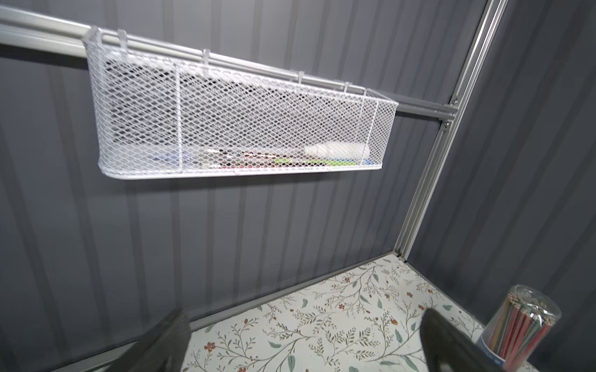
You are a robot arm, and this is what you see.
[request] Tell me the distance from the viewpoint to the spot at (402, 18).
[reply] 46.1 centimeters
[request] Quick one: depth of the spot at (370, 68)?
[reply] 47.3 centimeters
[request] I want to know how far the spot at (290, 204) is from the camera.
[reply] 51.6 centimeters
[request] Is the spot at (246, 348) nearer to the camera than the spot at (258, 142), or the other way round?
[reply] the spot at (258, 142)
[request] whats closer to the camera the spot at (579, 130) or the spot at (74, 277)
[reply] the spot at (74, 277)
